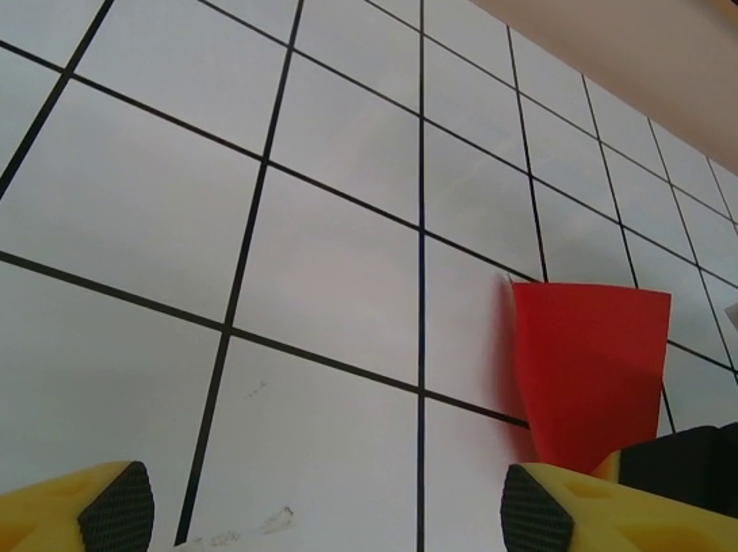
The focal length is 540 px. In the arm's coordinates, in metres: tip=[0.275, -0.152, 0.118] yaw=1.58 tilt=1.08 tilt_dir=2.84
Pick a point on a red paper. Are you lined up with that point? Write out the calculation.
Red paper: at (580, 326)
Where the gripper would land if it went straight down: (163, 544)
Offset right in the picture ≈ 0.195 m
Offset up in the picture ≈ 0.111 m
Picture right, in the arm's axes = (cos(yaw), sin(yaw)) = (cos(1.58), sin(1.58)) = (-0.009, 1.000)
Picture up, in the arm's axes = (-sin(yaw), cos(yaw)) = (-1.000, -0.009)
Move = offset right · picture right + offset up · picture up = 0.195 · (-0.009, 1.000) + 0.111 · (-1.000, -0.009) = (-0.113, 0.194) m
New position = tip + move = (0.275, -0.152) + (-0.113, 0.194) = (0.162, 0.042) m
Distance to move = √((-0.113)² + 0.194²) = 0.225 m
Lined up (within 0.02 m)? 0.225 ≥ 0.02, so no
